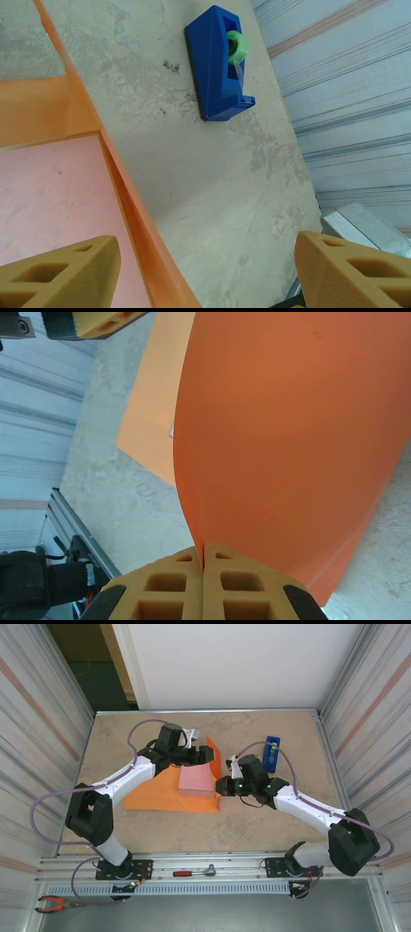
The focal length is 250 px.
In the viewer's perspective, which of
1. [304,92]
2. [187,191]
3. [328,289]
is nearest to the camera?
[328,289]

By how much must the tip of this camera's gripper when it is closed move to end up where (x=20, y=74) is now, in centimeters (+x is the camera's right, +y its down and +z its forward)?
(-16.5, -10.5, 12.9)

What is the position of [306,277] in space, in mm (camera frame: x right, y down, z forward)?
(36, 43, 86)

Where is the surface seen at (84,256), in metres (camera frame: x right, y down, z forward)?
(-0.035, 0.031, 0.074)

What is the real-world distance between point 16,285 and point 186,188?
0.275 meters

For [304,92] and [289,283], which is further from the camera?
[304,92]

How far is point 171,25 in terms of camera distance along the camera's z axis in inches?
14.75

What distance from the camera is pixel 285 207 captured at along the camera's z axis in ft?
1.672

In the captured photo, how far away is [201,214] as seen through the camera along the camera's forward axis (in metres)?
0.345

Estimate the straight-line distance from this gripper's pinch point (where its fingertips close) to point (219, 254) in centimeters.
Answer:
28.3

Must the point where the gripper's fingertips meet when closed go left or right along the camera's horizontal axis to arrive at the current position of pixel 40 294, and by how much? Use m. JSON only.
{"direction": "left", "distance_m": 0.038}

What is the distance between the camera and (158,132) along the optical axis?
319 millimetres

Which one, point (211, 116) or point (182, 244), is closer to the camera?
point (182, 244)

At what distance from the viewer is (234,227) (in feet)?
1.271

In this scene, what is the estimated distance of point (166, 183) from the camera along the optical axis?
31.3 centimetres

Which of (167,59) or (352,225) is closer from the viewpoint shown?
(352,225)

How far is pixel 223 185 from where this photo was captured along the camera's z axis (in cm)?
38.6

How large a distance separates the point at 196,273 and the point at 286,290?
0.762ft

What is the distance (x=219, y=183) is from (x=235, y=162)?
0.057 m

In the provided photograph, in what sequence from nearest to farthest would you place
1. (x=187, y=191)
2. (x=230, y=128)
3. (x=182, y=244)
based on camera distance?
1. (x=182, y=244)
2. (x=187, y=191)
3. (x=230, y=128)

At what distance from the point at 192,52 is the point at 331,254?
362 mm

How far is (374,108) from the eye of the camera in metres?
0.550

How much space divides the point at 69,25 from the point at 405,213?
746mm

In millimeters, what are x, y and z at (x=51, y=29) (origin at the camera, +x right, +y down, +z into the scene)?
(-153, -124, 250)

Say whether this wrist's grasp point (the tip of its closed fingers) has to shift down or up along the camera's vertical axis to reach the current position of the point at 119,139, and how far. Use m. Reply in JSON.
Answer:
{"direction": "up", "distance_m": 0.049}

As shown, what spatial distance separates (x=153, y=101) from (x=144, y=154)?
0.242 feet

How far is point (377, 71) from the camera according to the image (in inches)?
20.77
